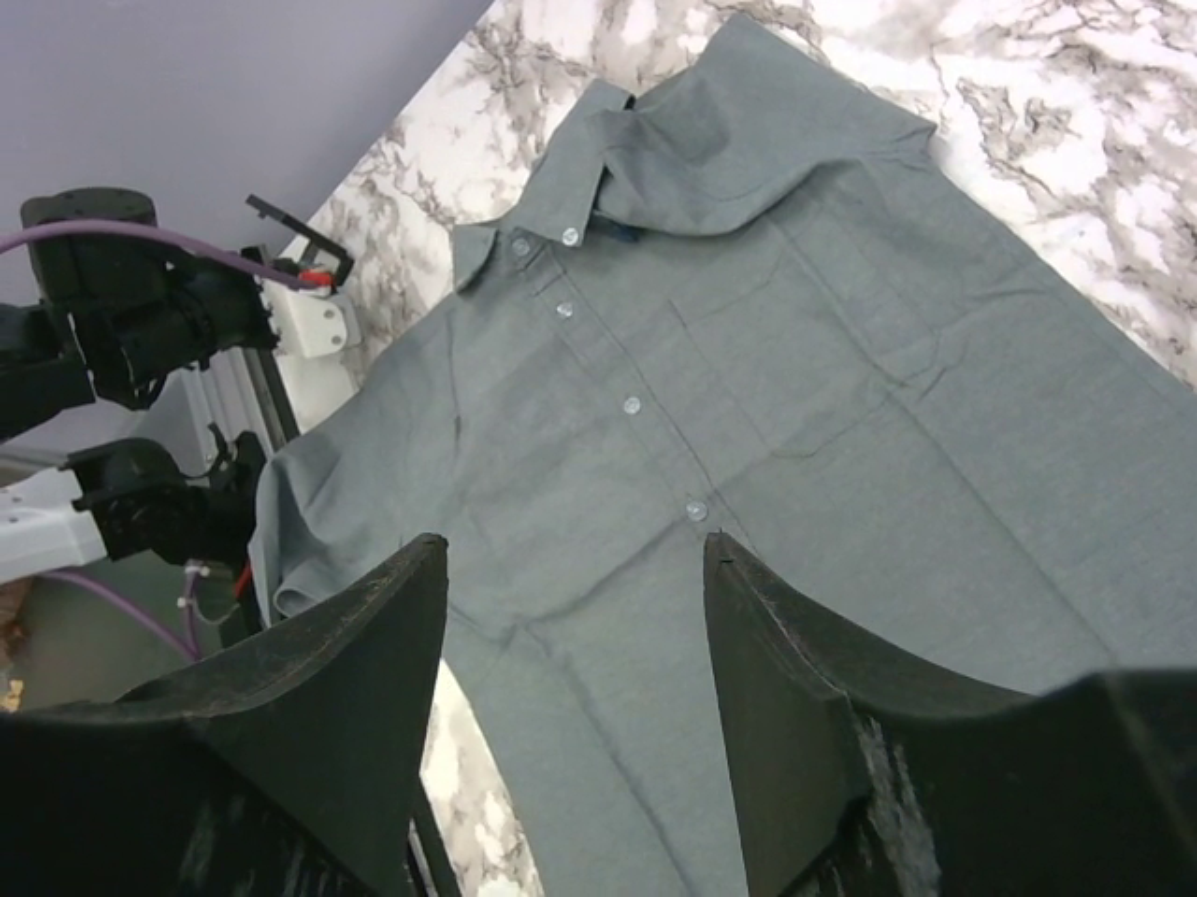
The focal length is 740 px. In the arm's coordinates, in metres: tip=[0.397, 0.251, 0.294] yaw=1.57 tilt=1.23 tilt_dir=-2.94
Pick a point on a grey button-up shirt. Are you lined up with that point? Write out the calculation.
Grey button-up shirt: at (737, 318)
Where the gripper would land, going straight down: (859, 628)
Offset right in the picture: about -0.050 m
Offset up in the picture: about 0.186 m
Picture right, in the arm's axes = (cos(yaw), sin(yaw)) = (cos(1.57), sin(1.57)) = (0.001, 1.000)
Picture up, in the arm's axes = (-sin(yaw), cos(yaw)) = (-1.000, 0.001)
Move = offset right * picture right + offset up * picture up = -0.050 * (0.001, 1.000) + 0.186 * (-1.000, 0.001) = (-0.186, -0.050) m
Target = tip + move = (0.397, 0.251) + (-0.186, -0.050) = (0.211, 0.201) m
Length of the move = sqrt((-0.186)^2 + (-0.050)^2) = 0.193 m
Lined up (within 0.02 m)? 0.193 >= 0.02, so no
